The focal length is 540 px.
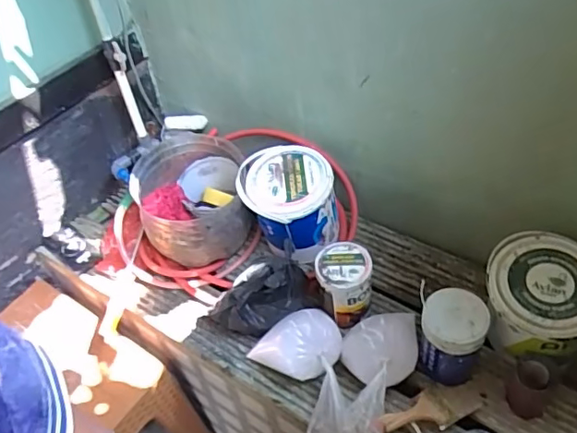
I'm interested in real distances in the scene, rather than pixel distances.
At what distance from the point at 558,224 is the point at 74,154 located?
106.8 centimetres

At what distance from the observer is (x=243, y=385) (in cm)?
109.3

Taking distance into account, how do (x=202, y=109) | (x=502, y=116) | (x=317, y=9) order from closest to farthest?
(x=502, y=116) → (x=317, y=9) → (x=202, y=109)

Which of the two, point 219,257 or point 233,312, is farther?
point 219,257

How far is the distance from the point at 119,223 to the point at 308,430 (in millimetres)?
609

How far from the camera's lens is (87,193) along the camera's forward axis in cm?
137.5

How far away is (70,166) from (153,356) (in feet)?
1.63

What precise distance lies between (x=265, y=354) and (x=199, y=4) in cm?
80.4

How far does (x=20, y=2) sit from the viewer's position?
111.3 cm

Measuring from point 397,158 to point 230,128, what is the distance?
464 mm

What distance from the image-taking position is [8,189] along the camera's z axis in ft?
3.91

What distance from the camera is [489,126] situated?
1043mm

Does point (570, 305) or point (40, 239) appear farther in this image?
point (40, 239)

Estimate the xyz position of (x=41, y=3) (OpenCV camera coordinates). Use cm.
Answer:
(-51.2, -44.2, 111.1)

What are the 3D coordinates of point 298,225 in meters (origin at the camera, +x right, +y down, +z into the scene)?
(0.021, 0.019, 1.128)

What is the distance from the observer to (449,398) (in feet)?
3.29

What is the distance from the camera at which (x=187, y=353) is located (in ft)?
3.78

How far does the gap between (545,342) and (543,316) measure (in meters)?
0.05

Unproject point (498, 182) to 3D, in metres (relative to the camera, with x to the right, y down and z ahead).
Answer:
(0.412, -0.067, 1.065)

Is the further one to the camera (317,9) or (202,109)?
(202,109)

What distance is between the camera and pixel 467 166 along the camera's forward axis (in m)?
1.10

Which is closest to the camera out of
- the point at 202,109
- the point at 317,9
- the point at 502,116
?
the point at 502,116

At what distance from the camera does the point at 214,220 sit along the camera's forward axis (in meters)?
1.11
